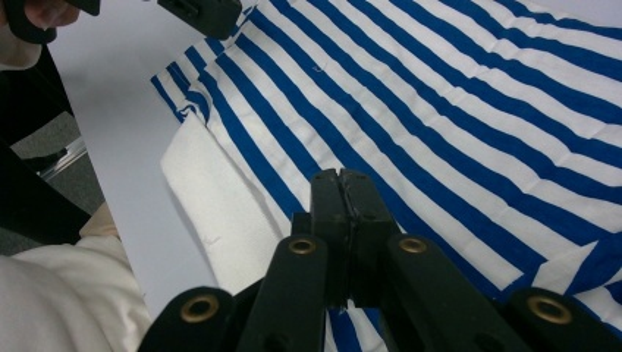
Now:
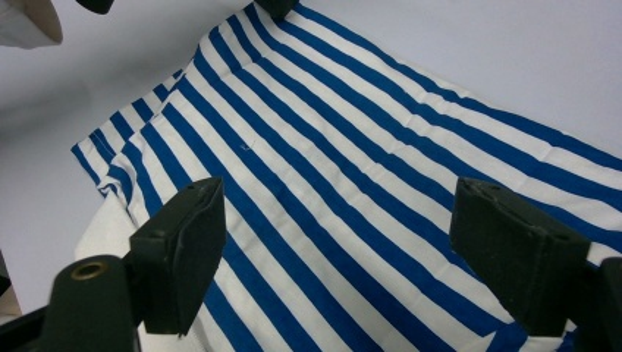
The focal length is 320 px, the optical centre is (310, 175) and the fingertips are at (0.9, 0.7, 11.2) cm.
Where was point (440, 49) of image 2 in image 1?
out of view
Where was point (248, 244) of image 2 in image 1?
[323, 157]
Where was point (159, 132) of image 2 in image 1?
[234, 60]
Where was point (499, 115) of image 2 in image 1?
[607, 31]
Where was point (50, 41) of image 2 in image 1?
out of view
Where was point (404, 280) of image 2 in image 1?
[488, 194]
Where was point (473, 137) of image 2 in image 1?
[572, 56]
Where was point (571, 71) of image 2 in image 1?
out of view
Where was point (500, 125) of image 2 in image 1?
[610, 41]
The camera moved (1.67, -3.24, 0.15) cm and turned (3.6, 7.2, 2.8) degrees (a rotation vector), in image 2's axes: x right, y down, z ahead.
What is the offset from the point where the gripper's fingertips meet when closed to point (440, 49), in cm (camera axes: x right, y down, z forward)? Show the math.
Match in image 1: out of view, so can't triangulate
Estimated depth ≈ 21.6 cm
Right of the camera ≈ 8.9 cm
Down from the camera ≈ -8.6 cm
From the fingertips = (right, down, depth) − fingertips = (8.9, -8.6, 21.6) − (0.9, 0.7, 11.2) = (8.0, -9.3, 10.4) cm
Would closing now pinch that exact spot? no
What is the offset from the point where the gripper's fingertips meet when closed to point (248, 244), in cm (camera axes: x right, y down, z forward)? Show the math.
Match in image 1: (323, 157)
Lens distortion: small
With the camera's turn undone = (323, 157) rotated by (-3.6, -7.2, -2.8) degrees = (282, 177)
Parallax in y = 177 − 244 = -67 px
Pixels from centre = 177 − 175 = 2 px
Depth = (focal length × move down − pixels from centre × move ahead) / parallax = (320 × (-3.24) − 2 × 0.15) / (-67) = (-1036.8 − 0.3) / (-67) = -1037.1 / (-67) = 15.5 cm
Right of the camera = (x − centre x) × depth / focal length = (248 − 310) × 15.5 / 320 = -3.0 cm
Down from the camera = (y − centre y) × depth / focal length = (244 − 175) × 15.5 / 320 = 3.3 cm
From the fingertips = (right, down, depth) − fingertips = (-3.0, 3.3, 15.5) − (0.9, 0.7, 11.2) = (-3.9, 2.6, 4.3) cm
Would closing now pinch that exact spot? no
